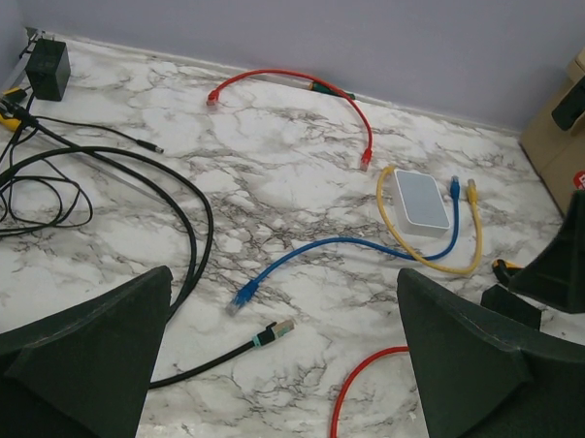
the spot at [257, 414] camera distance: 340 millimetres
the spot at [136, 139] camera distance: 504 millimetres
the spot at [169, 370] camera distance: 344 millimetres
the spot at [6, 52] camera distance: 555 millimetres
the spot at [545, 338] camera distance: 78 millimetres
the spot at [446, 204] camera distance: 583 millimetres
